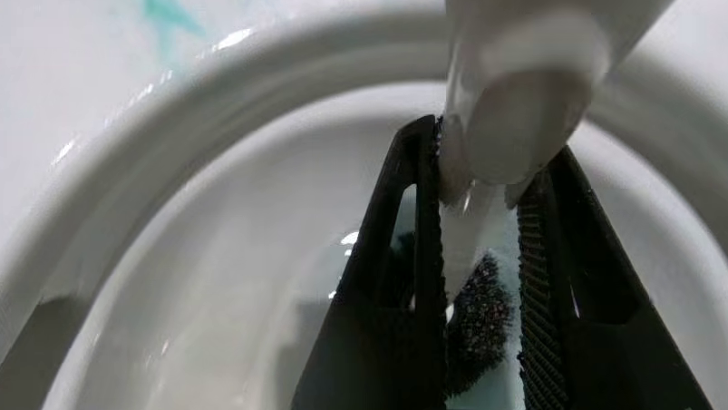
deeper object, the spot at (150,142) vs the spot at (245,182):
the spot at (245,182)
distance to the spot at (714,339) minus distance to the spot at (205,104):
0.04 metres
depth at the spot at (653,182):
0.25 metres
viewer distance to the spot at (346,82):
0.23 metres
estimated depth of the spot at (198,110):
0.20 metres
dist the spot at (714,339) to the spot at (245,182):
0.22 metres
